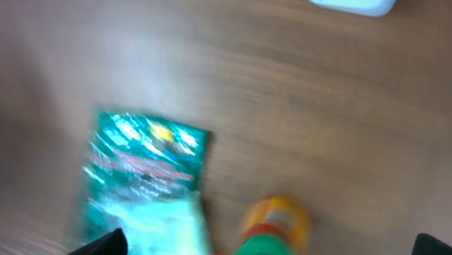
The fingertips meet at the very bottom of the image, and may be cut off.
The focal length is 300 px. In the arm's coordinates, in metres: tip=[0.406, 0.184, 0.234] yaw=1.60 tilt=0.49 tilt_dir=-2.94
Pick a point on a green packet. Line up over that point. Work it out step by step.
Green packet: pixel (145, 152)
Going straight down, the gripper lands at: (289, 179)
Error right in the image ≈ -0.167 m
Error up in the image ≈ 0.030 m
Image right, in the arm's axes = (cos(yaw), sin(yaw)) = (cos(1.60), sin(1.60)) = (-0.029, 1.000)
Image up, in the arm's axes = (-sin(yaw), cos(yaw)) = (-1.000, -0.029)
Move = error right × image right + error up × image up = -0.167 × (-0.029, 1.000) + 0.030 × (-1.000, -0.029) = (-0.025, -0.168) m
New position = tip + move = (0.406, 0.184) + (-0.025, -0.168) = (0.381, 0.016) m
Length of the move = √((-0.025)² + (-0.168)²) = 0.170 m
Lined up already (within 0.02 m)? 0.170 ≥ 0.02, so no
